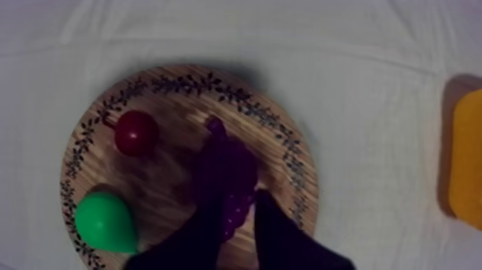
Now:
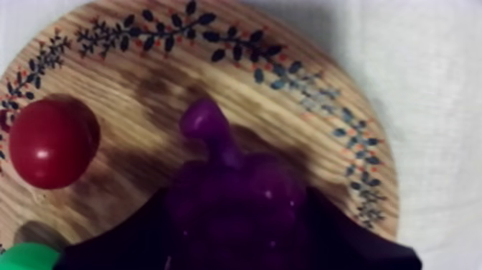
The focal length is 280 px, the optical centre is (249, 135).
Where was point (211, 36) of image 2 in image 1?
[219, 89]
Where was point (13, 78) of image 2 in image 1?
[108, 98]
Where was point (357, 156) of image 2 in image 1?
[289, 149]
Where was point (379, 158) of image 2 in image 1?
[301, 151]
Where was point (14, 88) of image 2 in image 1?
[108, 104]
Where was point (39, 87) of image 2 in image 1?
[125, 105]
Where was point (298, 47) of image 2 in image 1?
[258, 96]
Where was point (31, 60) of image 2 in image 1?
[122, 91]
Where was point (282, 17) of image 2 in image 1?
[253, 81]
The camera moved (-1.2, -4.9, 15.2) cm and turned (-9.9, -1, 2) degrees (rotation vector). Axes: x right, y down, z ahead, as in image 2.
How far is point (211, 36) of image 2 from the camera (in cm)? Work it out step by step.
Same point in image 1: (219, 89)
Lens distortion: too large to triangulate
Depth ≈ 12.7 cm
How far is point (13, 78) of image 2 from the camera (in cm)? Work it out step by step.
Same point in image 1: (108, 98)
Lens distortion: too large to triangulate
Depth ≈ 12.4 cm
